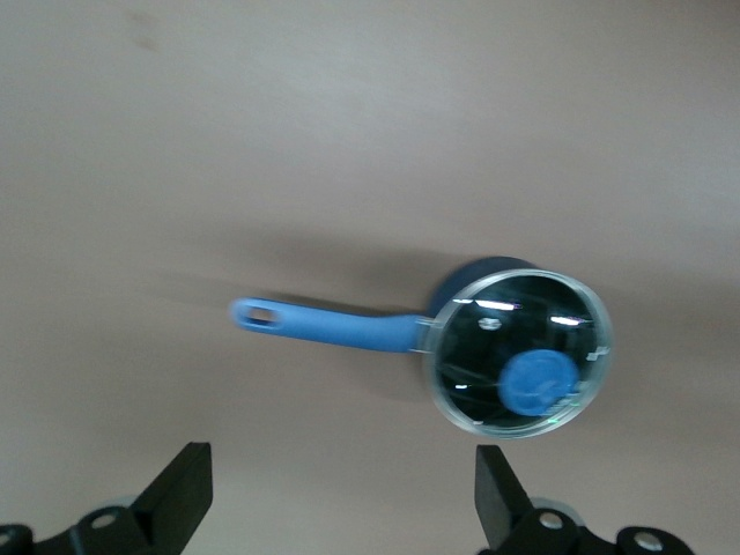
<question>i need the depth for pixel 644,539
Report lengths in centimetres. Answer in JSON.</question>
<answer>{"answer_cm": 9.4}</answer>
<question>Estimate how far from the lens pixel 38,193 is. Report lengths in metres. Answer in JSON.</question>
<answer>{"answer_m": 0.428}</answer>
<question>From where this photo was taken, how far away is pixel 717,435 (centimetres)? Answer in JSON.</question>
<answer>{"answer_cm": 55.3}</answer>
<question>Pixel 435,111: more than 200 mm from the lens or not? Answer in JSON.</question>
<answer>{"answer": true}</answer>
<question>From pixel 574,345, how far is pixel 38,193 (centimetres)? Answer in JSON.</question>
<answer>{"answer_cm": 53.1}</answer>
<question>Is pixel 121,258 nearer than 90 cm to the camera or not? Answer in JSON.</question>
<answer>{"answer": true}</answer>
